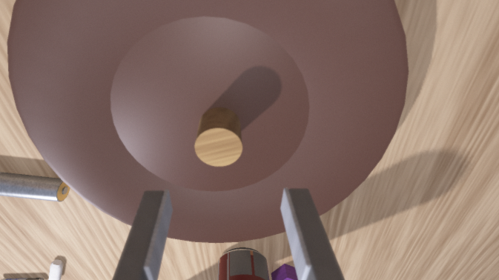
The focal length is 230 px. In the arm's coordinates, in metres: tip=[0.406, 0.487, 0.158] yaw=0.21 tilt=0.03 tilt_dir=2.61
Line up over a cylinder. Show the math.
Cylinder: at (219, 137)
Spot straight below the gripper: (226, 103)
Offset right in the picture ≈ -0.005 m
Offset up in the picture ≈ -0.009 m
Picture right, in the arm's axes = (cos(yaw), sin(yaw)) = (cos(0.21), sin(0.21)) = (0.978, 0.208)
Picture up, in the arm's axes = (-sin(yaw), cos(yaw)) = (-0.208, 0.978)
Move = offset right × picture right + offset up × picture up = -0.005 × (0.978, 0.208) + (-0.009) × (-0.208, 0.978) = (-0.003, -0.010) m
Target = tip + move = (0.406, 0.487) + (-0.003, -0.010) = (0.403, 0.477) m
Length of the move = √((-0.003)² + (-0.010)²) = 0.010 m
Lined up already (within 0.02 m)? 0.010 < 0.02, so yes
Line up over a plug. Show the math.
Plug: at (56, 271)
Spot straight below the gripper: (226, 103)
Offset right in the picture ≈ -0.194 m
Offset up in the picture ≈ -0.206 m
Picture right, in the arm's axes = (cos(yaw), sin(yaw)) = (cos(0.21), sin(0.21)) = (0.978, 0.208)
Picture up, in the arm's axes = (-sin(yaw), cos(yaw)) = (-0.208, 0.978)
Move = offset right × picture right + offset up × picture up = -0.194 × (0.978, 0.208) + (-0.206) × (-0.208, 0.978) = (-0.147, -0.242) m
Target = tip + move = (0.406, 0.487) + (-0.147, -0.242) = (0.259, 0.245) m
Length of the move = √((-0.147)² + (-0.242)²) = 0.283 m
Lined up already (within 0.02 m)? 0.283 ≥ 0.02, so no
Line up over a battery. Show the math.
Battery: at (19, 186)
Spot straight below the gripper: (226, 103)
Offset right in the picture ≈ -0.163 m
Offset up in the picture ≈ -0.065 m
Picture right, in the arm's axes = (cos(yaw), sin(yaw)) = (cos(0.21), sin(0.21)) = (0.978, 0.208)
Picture up, in the arm's axes = (-sin(yaw), cos(yaw)) = (-0.208, 0.978)
Move = offset right × picture right + offset up × picture up = -0.163 × (0.978, 0.208) + (-0.065) × (-0.208, 0.978) = (-0.146, -0.097) m
Target = tip + move = (0.406, 0.487) + (-0.146, -0.097) = (0.260, 0.390) m
Length of the move = √((-0.146)² + (-0.097)²) = 0.175 m
Lined up already (within 0.02 m)? 0.175 ≥ 0.02, so no
